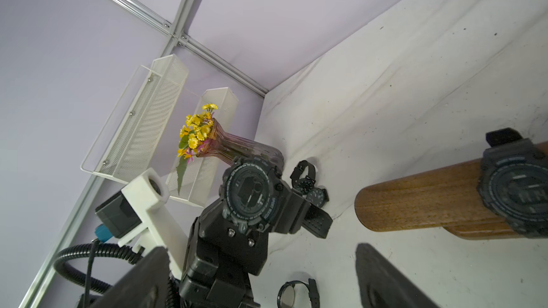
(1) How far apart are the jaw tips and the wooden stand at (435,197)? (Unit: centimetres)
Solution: 20.3 centimetres, roughly.
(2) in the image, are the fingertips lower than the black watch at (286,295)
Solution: No.
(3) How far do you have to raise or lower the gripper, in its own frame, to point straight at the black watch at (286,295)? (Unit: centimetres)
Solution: Approximately 33.5 centimetres down.
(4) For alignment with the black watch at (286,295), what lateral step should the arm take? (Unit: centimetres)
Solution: 4.6 centimetres to the right, roughly.
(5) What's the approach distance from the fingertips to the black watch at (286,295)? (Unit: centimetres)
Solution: About 16.6 centimetres along the axis.
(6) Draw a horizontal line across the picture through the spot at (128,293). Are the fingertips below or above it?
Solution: The fingertips appear above the spot at (128,293) in the picture.
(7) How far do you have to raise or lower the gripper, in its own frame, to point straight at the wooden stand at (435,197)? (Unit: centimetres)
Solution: It's 5.7 centimetres down in the gripper's frame.
